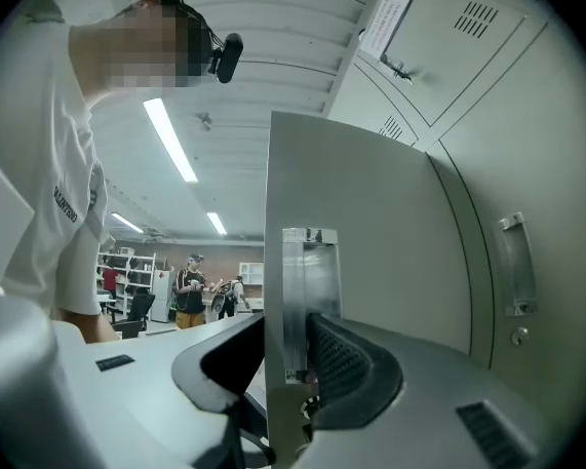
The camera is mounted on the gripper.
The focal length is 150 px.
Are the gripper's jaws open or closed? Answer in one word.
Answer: Open
Does the camera see the surface at 281,348 at a greater distance than the surface at 178,154? Answer in JSON.
Answer: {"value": false}
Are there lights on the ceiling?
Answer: Yes, there are long lights on the ceiling.
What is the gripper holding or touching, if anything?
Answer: A shiny metal handle
Is the surface at 183,251 located more distant from the camera compared to the door at 366,234? Answer in JSON.
Answer: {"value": true}
How far from the camera would you say the surface at 206,149 is (feet)? Roughly is fine. Answer in JSON.
Answer: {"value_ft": 6}
